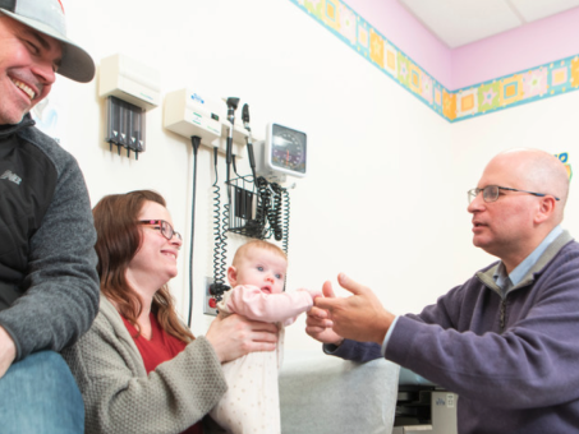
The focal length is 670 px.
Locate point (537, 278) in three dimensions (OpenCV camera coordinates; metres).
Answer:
(0.66, 0.16, 1.78)

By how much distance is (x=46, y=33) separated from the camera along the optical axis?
144cm

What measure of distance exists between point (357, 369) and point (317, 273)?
1.31 m

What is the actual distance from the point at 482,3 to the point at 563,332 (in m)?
3.22

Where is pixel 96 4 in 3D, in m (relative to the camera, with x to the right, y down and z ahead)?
(-0.66, -0.73, 2.33)

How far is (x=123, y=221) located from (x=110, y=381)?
20.3 inches

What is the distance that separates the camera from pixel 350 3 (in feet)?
12.5

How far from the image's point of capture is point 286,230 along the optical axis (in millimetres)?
2965

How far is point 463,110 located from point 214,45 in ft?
7.99

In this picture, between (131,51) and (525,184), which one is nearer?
(525,184)

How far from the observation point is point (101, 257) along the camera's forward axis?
1.78 metres

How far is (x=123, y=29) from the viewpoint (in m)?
2.42

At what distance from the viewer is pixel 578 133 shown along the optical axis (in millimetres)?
4130

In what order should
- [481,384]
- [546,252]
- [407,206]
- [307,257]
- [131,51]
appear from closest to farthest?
1. [481,384]
2. [546,252]
3. [131,51]
4. [307,257]
5. [407,206]

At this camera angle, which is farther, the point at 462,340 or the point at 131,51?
the point at 131,51

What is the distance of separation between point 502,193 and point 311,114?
1.53m

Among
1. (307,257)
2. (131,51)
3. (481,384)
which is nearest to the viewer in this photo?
(481,384)

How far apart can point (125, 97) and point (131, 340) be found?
1.05 meters

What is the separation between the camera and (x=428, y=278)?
4.20 m

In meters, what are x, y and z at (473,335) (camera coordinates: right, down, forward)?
(0.42, 0.27, 1.55)

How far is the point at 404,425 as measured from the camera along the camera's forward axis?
255 cm

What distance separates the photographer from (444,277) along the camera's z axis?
4383 mm

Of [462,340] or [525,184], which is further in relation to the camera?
[525,184]
